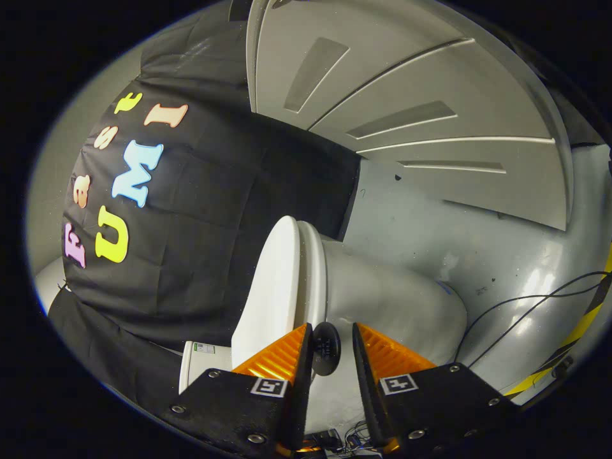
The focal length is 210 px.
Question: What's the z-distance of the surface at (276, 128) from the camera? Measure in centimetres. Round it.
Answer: about 106cm

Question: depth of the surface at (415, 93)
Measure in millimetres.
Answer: about 133mm

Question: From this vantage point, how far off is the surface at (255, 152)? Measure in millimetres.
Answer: about 1047mm

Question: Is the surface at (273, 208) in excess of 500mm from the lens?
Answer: yep

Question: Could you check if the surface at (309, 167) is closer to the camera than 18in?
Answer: nope

